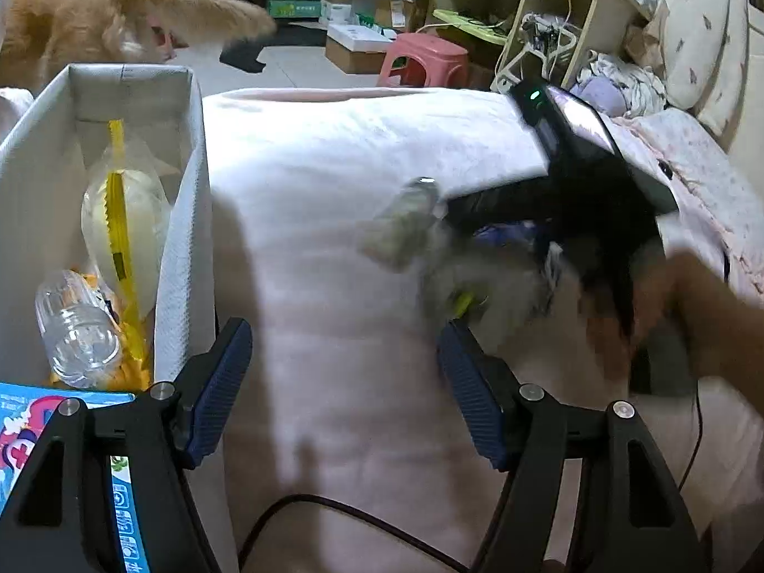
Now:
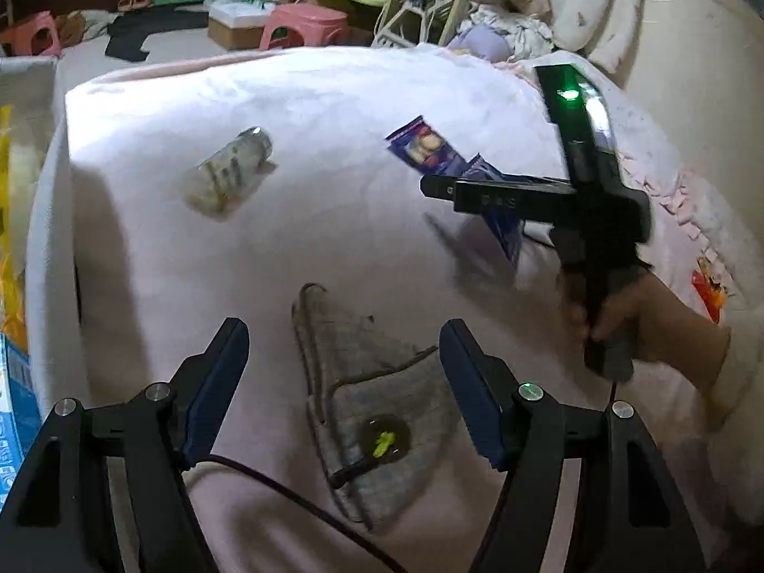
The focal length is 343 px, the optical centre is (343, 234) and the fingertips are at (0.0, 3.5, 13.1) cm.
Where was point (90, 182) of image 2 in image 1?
[223, 211]
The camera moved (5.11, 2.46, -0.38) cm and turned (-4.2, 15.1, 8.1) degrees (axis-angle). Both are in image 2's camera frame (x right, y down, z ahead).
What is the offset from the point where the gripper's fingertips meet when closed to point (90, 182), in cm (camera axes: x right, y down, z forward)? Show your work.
Same point in image 1: (223, 211)
Lens distortion: too large to triangulate
Depth by eye ≈ 20.9 cm
Right of the camera ≈ -19.5 cm
Down from the camera ≈ -4.0 cm
From the fingertips = (right, down, depth) - fingertips = (-19.5, -4.0, 20.9) - (0.0, 3.5, 13.1) = (-19.5, -7.5, 7.8) cm
Would closing now pinch that exact spot? no
